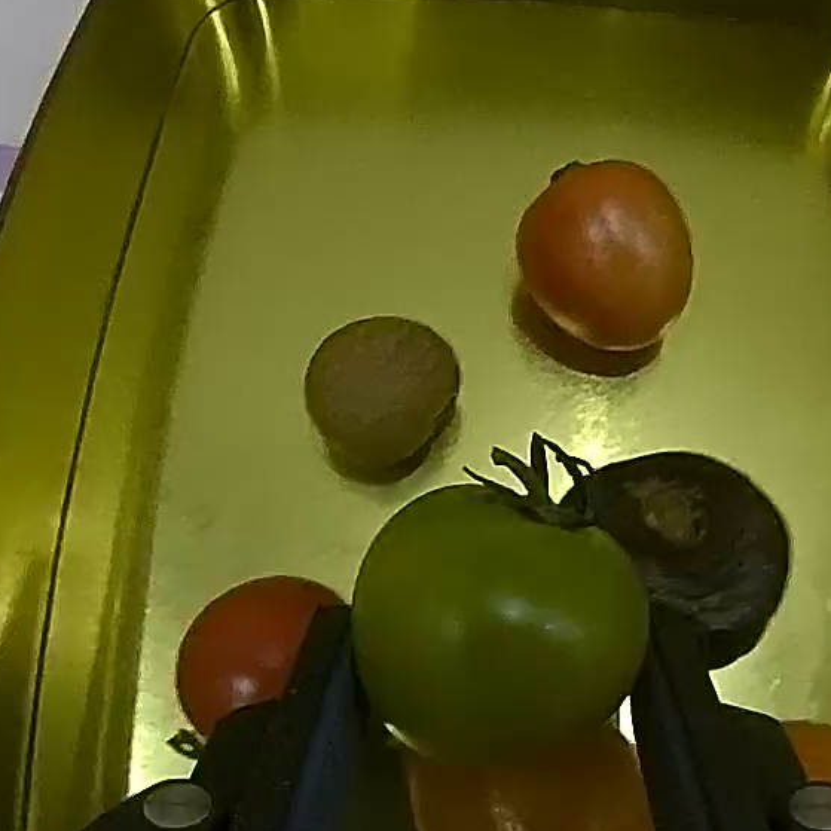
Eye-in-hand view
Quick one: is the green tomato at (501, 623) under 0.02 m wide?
no

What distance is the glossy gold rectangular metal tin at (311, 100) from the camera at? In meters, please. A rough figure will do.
approximately 0.19 m

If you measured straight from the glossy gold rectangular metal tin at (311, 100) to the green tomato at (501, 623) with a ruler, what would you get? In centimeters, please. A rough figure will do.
approximately 14 cm

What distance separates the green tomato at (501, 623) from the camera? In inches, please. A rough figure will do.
approximately 4 in

